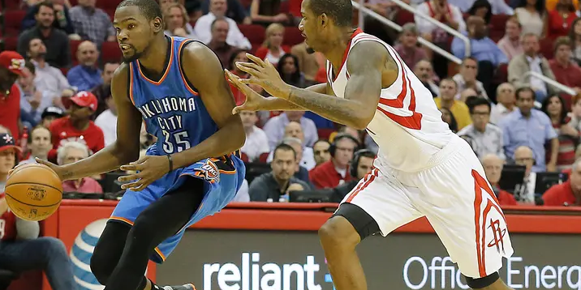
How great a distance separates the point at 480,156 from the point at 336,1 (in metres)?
6.02

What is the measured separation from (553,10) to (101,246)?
1122 centimetres

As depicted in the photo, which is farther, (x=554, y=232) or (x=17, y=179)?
(x=554, y=232)

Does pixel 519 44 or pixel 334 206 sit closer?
pixel 334 206

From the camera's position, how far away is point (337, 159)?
936 centimetres

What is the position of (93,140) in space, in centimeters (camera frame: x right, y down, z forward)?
(-190, -4, 935)

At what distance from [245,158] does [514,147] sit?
3.33 m

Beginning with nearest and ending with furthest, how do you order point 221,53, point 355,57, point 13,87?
point 355,57 < point 13,87 < point 221,53

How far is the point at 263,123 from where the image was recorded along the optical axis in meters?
11.2

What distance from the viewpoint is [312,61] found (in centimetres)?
1219

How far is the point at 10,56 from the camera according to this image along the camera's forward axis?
9.00m

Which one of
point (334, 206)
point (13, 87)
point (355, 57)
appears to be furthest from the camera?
point (13, 87)

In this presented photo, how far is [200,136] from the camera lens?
200 inches

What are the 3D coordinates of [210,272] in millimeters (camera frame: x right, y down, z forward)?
(-566, 905, 6867)

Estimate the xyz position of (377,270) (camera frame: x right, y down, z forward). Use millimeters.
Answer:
(642, 922, 7135)

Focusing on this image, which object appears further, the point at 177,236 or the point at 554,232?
the point at 554,232

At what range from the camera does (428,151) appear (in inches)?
192

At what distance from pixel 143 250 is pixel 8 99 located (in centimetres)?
510

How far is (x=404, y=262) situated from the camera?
7.17 metres

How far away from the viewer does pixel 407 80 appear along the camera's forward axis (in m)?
4.82

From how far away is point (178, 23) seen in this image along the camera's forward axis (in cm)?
1153

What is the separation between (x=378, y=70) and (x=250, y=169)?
471 cm

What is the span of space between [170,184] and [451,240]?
147 cm
